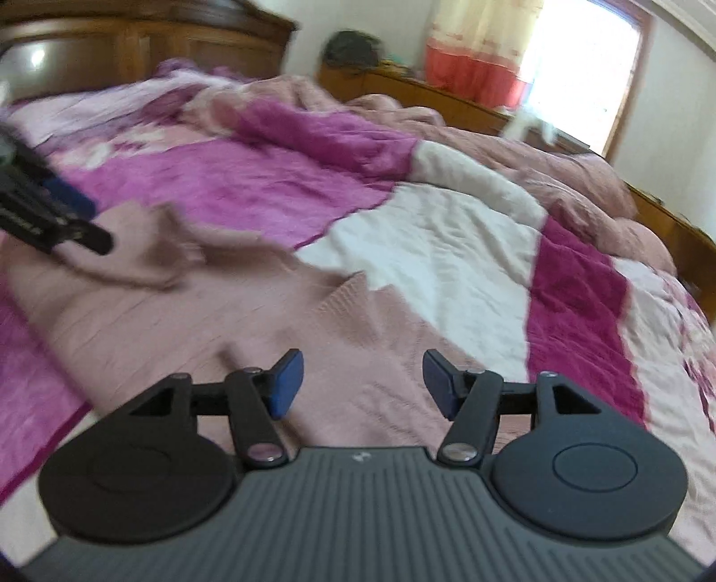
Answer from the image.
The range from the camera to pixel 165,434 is 2.2 inches.
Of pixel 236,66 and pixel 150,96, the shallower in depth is pixel 150,96.
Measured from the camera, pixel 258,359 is 8.0 inches away.
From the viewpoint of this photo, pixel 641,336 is 15.2 inches away.
